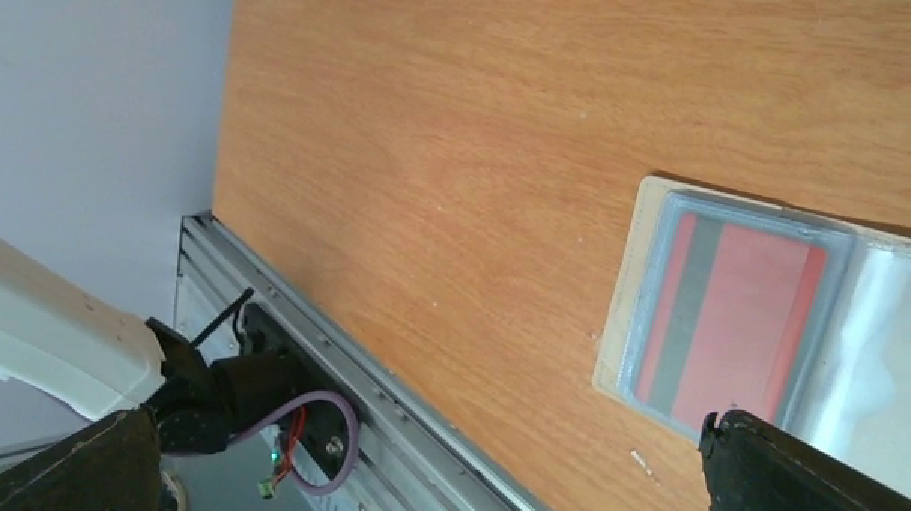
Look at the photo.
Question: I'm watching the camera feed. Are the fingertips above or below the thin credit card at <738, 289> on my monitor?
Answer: Below

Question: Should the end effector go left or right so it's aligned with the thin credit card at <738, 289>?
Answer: Right

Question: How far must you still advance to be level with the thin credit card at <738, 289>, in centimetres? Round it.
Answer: 12 centimetres

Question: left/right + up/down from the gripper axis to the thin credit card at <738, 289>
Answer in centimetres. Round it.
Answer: Right by 12 centimetres and down by 5 centimetres

